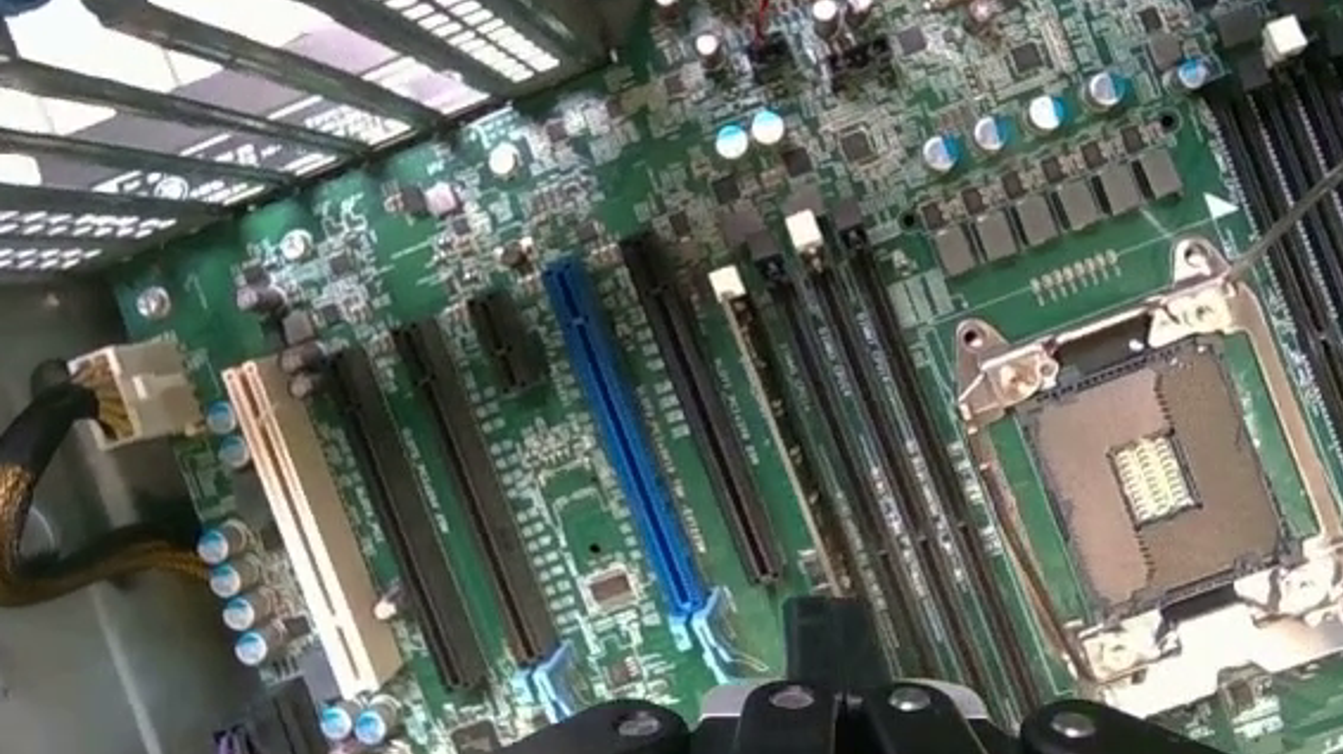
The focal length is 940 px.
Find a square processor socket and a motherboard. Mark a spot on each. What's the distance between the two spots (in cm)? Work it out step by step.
Square processor socket: at (1142, 446), depth ≈ 22.6 cm
Motherboard: at (872, 297), depth ≈ 22.4 cm
Offset across the image ≈ 7.6 cm
Depth offset = 22.6 - 22.4 = 0.2 cm
Total distance = √(offset across the image² + depth offset²) = √(7.6² + 0.2²) = 7.6 cm
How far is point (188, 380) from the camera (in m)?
0.240
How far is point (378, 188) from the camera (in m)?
0.238
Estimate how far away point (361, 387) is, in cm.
23.1
